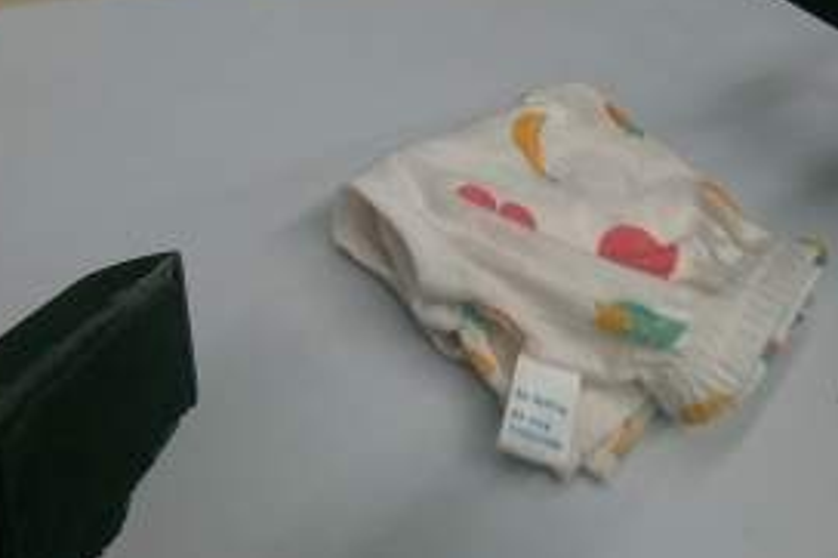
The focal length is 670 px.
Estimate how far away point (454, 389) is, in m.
0.203
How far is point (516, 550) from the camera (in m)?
0.173
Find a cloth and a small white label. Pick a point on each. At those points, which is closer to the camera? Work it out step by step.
Cloth: pixel (565, 254), depth ≈ 21.4 cm
Small white label: pixel (537, 408), depth ≈ 19.1 cm
Comparison: 19.1 < 21.4
Closer to the camera: small white label
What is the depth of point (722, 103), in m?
0.384
